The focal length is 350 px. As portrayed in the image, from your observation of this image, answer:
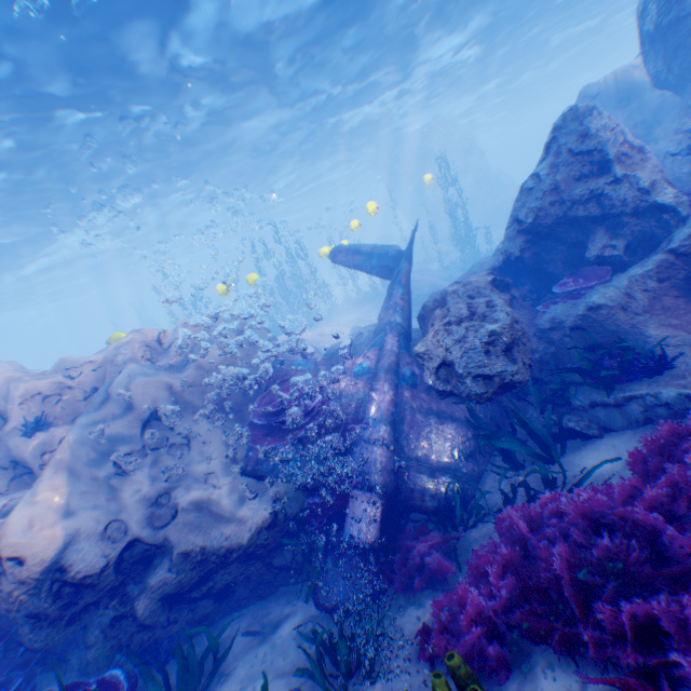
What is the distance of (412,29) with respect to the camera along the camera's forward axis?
17094mm

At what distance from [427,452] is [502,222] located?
118ft

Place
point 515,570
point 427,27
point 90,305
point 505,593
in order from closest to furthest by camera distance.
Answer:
point 505,593, point 515,570, point 427,27, point 90,305

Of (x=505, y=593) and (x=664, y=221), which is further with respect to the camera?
(x=664, y=221)

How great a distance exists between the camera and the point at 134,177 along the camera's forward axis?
2067 centimetres

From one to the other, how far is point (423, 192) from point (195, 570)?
38313 mm

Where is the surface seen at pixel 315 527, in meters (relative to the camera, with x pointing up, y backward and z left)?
(-3.13, -5.95, 0.51)

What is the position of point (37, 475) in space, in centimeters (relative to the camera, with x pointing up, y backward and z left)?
(-278, -739, 660)

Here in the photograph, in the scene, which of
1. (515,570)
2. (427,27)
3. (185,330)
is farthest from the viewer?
(427,27)

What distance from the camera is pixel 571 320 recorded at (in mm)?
6625

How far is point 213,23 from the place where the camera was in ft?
38.3

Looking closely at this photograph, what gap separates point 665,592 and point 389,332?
6032 millimetres

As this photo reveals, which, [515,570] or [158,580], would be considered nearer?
[515,570]

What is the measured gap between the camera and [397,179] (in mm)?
38281

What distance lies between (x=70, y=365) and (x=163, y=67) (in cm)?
1135

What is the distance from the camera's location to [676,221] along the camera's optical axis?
20.9 ft

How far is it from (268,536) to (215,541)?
2.99 feet

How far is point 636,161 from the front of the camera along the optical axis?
6699mm

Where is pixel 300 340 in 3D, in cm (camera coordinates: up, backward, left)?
(15, -1102, 143)

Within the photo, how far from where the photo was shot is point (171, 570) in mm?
5531

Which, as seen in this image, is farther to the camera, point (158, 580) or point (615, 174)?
point (615, 174)

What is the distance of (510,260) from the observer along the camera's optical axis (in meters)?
9.02

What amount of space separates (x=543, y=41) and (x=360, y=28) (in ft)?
65.8
